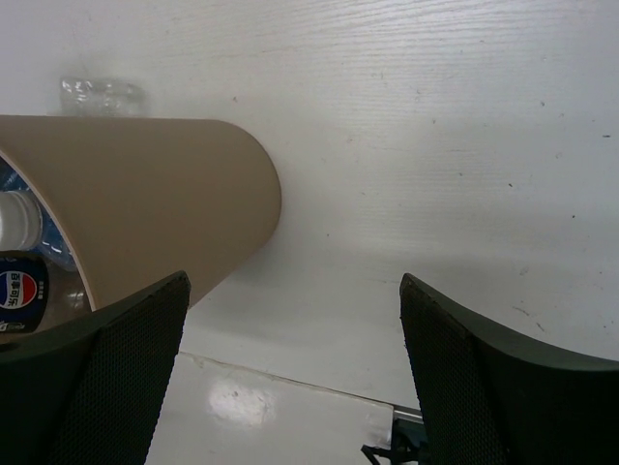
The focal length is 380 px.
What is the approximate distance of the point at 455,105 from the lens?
317 mm

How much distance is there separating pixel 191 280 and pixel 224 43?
0.814 feet

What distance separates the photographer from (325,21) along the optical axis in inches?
13.15

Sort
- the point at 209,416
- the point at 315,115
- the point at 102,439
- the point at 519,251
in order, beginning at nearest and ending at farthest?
the point at 102,439 → the point at 519,251 → the point at 315,115 → the point at 209,416

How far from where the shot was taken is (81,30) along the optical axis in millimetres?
438

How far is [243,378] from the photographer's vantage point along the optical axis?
51.7cm

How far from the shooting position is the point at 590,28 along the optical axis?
269 millimetres

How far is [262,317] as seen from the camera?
1.553 ft

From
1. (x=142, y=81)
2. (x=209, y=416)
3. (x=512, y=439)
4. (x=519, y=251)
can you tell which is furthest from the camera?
(x=209, y=416)

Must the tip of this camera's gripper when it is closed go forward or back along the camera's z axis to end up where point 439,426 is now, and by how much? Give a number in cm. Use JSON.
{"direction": "back", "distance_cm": 4.8}

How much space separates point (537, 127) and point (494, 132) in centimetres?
3.1

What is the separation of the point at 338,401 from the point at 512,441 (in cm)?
43.0

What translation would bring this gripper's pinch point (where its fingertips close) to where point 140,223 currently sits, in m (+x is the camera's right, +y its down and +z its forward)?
(-0.097, -0.026, 0.081)

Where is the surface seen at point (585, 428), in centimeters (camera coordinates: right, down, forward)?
(3.9, 2.7, 5.3)

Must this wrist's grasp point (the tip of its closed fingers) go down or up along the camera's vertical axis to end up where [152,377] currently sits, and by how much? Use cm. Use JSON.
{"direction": "down", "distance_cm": 2.6}

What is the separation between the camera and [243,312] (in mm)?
483

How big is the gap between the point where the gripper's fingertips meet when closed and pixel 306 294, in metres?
0.291

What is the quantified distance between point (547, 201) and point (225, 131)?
29.7 cm

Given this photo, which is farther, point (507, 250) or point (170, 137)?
point (507, 250)

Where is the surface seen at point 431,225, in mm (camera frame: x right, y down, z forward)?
(115, -12, 357)

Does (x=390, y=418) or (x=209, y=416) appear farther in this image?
(x=209, y=416)

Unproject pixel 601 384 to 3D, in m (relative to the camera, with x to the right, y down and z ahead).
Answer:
(0.036, 0.018, 0.046)

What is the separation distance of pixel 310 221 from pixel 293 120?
0.104m

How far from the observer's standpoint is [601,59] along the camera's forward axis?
0.892ft

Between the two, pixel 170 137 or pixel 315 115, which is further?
pixel 315 115

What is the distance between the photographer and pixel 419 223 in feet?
1.184

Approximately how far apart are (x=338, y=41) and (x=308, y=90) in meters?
0.050
